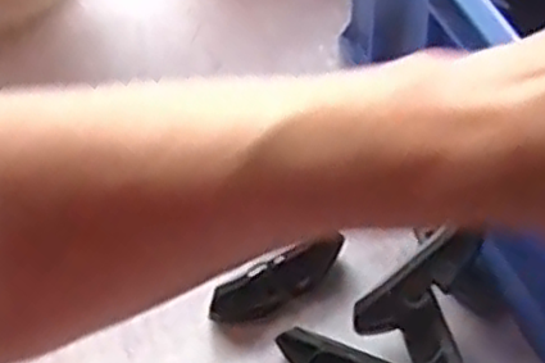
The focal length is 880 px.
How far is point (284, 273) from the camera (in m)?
0.40
